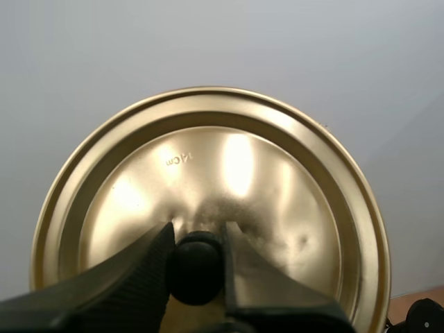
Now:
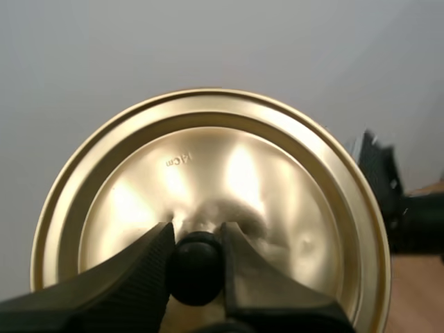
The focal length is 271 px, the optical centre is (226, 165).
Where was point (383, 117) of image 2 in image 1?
[408, 197]
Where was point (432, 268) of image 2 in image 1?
out of view
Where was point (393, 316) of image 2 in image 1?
out of view
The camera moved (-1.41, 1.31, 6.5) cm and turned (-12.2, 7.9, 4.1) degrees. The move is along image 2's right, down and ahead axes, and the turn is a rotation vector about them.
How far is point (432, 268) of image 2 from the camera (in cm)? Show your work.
In image 1: out of view, so can't triangulate
Depth by eye ≈ 52.5 cm
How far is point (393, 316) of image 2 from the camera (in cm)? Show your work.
In image 1: out of view, so can't triangulate
Depth by eye ≈ 45.7 cm
